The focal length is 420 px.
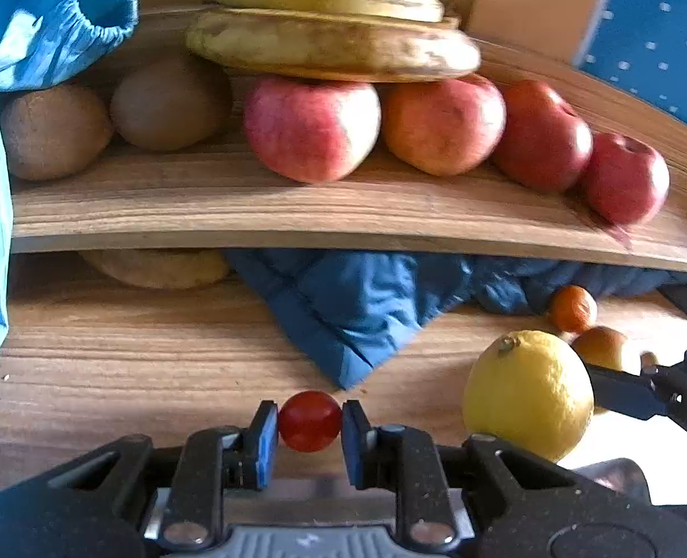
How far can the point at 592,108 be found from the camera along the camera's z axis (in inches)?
10.18

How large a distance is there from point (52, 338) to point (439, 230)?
21.7 cm

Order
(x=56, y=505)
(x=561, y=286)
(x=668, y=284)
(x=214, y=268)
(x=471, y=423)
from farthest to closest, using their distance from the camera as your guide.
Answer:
(x=668, y=284), (x=561, y=286), (x=214, y=268), (x=471, y=423), (x=56, y=505)

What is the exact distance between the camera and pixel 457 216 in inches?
8.28

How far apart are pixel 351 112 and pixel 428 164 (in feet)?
0.197

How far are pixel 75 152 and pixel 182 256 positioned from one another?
0.081m

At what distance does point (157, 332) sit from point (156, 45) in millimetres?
156

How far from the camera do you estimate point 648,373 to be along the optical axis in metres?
0.145

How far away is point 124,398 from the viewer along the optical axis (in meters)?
0.182

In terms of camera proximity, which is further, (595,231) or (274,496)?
(595,231)

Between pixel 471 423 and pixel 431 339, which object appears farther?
pixel 431 339

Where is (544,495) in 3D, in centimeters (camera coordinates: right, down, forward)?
(3.8, 3.9, 6.3)

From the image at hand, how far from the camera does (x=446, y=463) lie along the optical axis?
0.301ft

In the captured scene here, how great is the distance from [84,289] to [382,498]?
0.201 metres

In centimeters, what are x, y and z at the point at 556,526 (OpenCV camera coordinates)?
(3.7, 4.0, 5.4)

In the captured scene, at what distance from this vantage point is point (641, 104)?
25.9 cm

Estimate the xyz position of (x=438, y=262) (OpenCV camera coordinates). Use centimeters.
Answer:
(5.1, -0.9, 21.9)

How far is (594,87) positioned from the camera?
247mm

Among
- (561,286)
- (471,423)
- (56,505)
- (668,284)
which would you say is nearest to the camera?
(56,505)

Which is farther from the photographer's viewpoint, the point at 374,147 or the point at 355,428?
the point at 374,147

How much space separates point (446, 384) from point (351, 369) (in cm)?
5.7

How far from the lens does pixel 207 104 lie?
0.185 m

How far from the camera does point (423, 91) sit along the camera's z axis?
18.9cm
